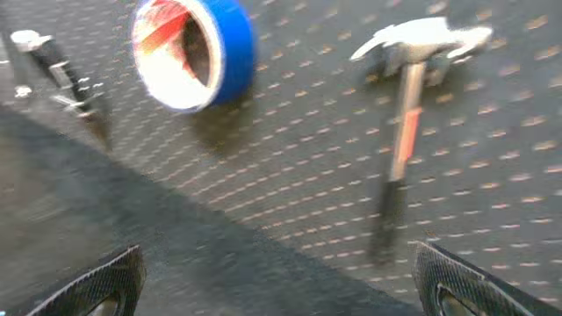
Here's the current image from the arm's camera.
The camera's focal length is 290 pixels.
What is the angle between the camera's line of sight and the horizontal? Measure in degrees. 36°
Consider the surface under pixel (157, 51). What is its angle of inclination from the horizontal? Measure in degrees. 78°
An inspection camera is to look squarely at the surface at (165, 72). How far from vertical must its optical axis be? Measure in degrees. 56°
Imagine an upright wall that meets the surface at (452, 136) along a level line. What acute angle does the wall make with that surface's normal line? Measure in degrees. 86°
